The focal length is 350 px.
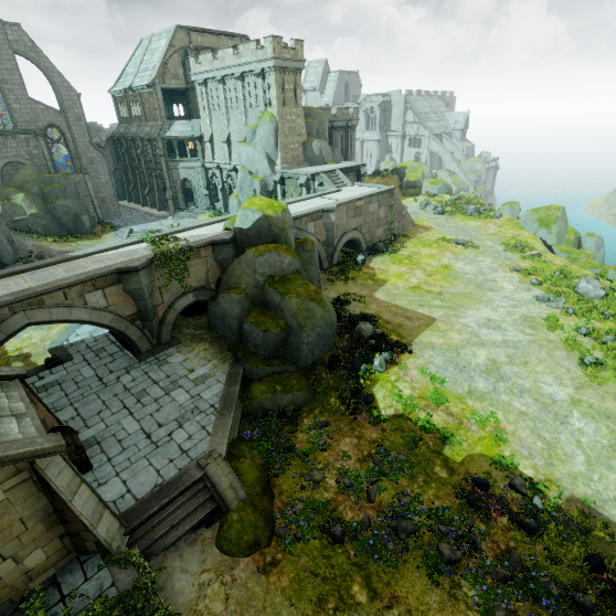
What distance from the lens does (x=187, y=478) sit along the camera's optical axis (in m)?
12.2

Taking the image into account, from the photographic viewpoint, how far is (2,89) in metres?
34.9

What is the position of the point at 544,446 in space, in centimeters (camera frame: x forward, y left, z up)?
(1384, -919, -535)

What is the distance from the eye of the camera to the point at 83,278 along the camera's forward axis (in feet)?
50.3

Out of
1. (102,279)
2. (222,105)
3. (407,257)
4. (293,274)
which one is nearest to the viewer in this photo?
(102,279)

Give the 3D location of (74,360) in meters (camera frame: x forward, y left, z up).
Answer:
(18.53, 12.21, -2.71)

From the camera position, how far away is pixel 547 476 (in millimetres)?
13026

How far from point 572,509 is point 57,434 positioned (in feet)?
52.1

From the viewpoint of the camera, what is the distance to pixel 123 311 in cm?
1719

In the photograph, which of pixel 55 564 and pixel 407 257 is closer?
pixel 55 564

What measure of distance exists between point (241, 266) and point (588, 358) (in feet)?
56.9

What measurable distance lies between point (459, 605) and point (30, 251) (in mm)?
39570

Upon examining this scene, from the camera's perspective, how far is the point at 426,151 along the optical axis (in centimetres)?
6762

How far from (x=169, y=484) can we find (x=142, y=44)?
5468 cm

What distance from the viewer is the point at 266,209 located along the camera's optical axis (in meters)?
19.5

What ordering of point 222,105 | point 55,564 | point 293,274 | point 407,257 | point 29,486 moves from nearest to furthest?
point 29,486, point 55,564, point 293,274, point 407,257, point 222,105

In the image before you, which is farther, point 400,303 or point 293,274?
point 400,303

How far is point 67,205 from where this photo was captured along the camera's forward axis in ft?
125

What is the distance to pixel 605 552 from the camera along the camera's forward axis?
425 inches

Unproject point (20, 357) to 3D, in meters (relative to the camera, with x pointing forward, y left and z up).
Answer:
(20.54, 16.67, -2.81)

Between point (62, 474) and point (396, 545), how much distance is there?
9714mm

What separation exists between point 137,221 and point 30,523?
1631 inches

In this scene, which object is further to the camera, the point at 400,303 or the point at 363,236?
the point at 363,236
